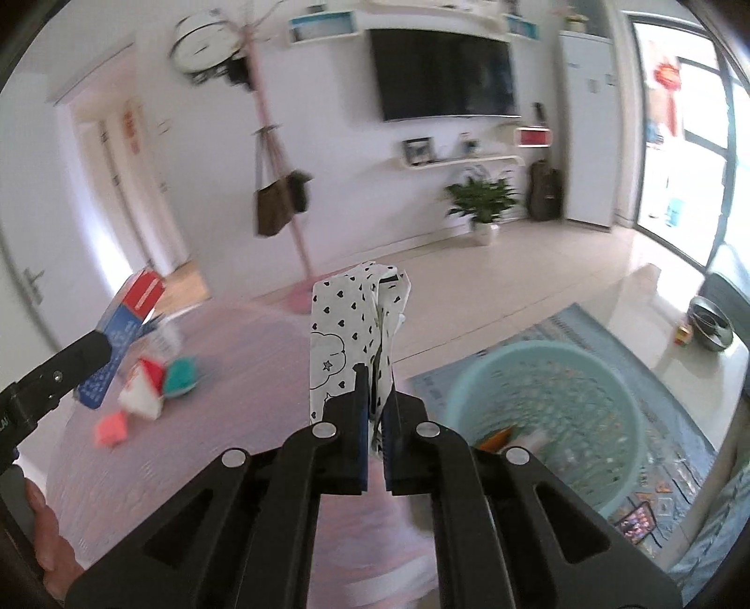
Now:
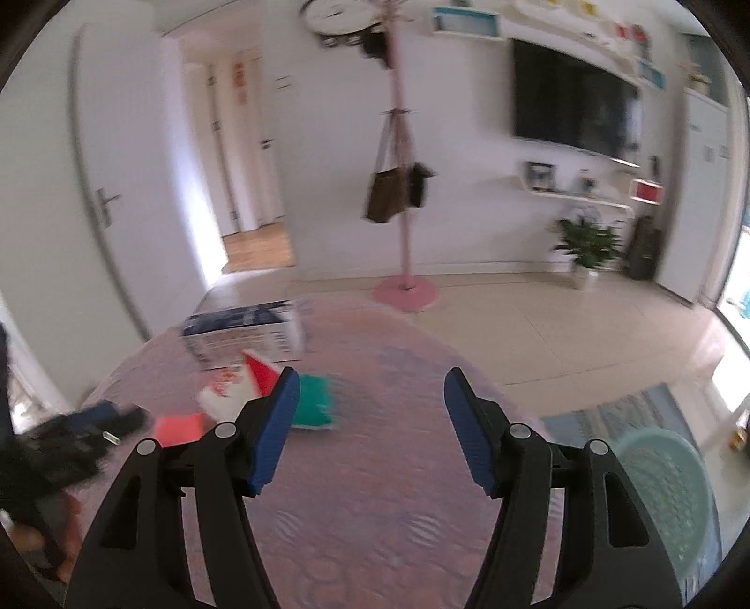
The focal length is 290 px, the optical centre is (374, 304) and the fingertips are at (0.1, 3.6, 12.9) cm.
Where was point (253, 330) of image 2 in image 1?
[144, 341]
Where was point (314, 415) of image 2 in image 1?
[179, 383]
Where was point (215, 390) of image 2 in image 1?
[125, 389]
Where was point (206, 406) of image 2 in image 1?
[122, 402]
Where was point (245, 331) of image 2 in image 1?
[139, 344]
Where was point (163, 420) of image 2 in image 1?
[100, 423]
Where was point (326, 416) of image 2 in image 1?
[187, 381]
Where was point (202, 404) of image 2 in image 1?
[120, 402]
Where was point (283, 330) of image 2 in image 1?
[161, 334]
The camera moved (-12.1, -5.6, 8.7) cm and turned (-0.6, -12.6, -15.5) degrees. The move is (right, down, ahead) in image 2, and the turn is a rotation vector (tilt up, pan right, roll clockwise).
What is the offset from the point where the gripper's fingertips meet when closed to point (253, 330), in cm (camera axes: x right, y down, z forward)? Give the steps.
Same point in image 1: (144, 341)
Lens distortion: too large to triangulate
Depth ≈ 26.8 cm
Right of the camera ≈ -11.9 cm
Down from the camera ≈ 2.6 cm
Offset = (right, down, depth) − fingertips = (-11.9, 2.6, 26.8) − (0.1, 3.6, 12.9) = (-12.0, -1.0, 13.9) cm
If I closed now, would that point be between the fingertips? no
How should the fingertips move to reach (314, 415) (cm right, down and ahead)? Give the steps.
Same point in image 1: (179, 383)
Lens distortion: noticeable, but triangulation still works here
Corrected for the turn = (179, 383) rotated by (0.6, 12.6, 15.5) degrees = (249, 330)
Shift in y = 330 − 415 = -85 px
Pixels from centre = 330 − 304 = 26 px
Depth = (focal length × move down − pixels from centre × move ahead) ÷ shift = (290 × (-5.6) − 26 × 8.7) ÷ (-85) = (-1624 − 226.2) ÷ (-85) = -1850.2 ÷ (-85) = 21.8 cm
Right of the camera ≈ -4.8 cm
Down from the camera ≈ 8.9 cm
Offset = (right, down, depth) − fingertips = (-4.8, 8.9, 21.8) − (0.1, 3.6, 12.9) = (-4.9, 5.3, 8.9) cm
If I closed now, would that point be between the fingertips? no
